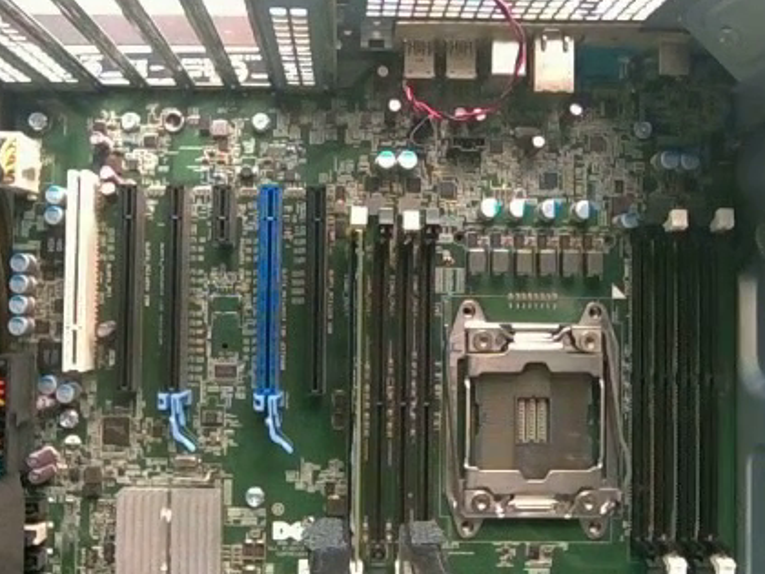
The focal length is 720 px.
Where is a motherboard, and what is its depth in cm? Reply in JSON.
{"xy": [297, 312], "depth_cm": 31.9}
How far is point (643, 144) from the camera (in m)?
0.322
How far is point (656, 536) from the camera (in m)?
0.311
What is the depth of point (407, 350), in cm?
31.6
